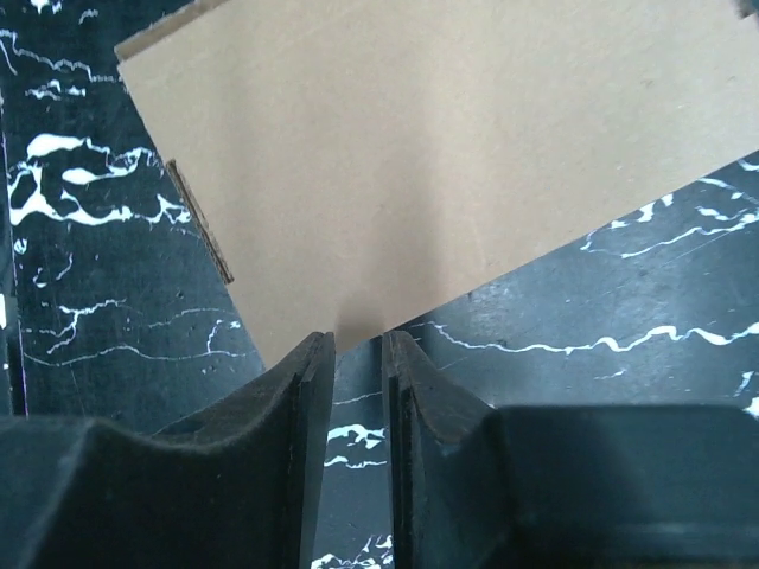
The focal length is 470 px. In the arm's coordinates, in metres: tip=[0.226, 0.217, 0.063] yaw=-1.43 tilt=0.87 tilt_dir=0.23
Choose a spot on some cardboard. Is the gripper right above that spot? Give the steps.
Cardboard: at (381, 154)
Spot straight below the gripper: (360, 335)
Error right in the image ≈ 0.007 m
Error up in the image ≈ 0.062 m
Image right, in the arm's axes = (cos(yaw), sin(yaw)) = (cos(-1.43), sin(-1.43)) = (0.140, -0.990)
Image up, in the arm's axes = (-sin(yaw), cos(yaw)) = (0.990, 0.140)
Move = error right · image right + error up · image up = 0.007 · (0.140, -0.990) + 0.062 · (0.990, 0.140) = (0.062, 0.002) m
Target = tip + move = (0.226, 0.217) + (0.062, 0.002) = (0.288, 0.219) m
Distance to move = √(0.062² + 0.002²) = 0.062 m
Lined up (within 0.02 m)? 0.062 ≥ 0.02, so no
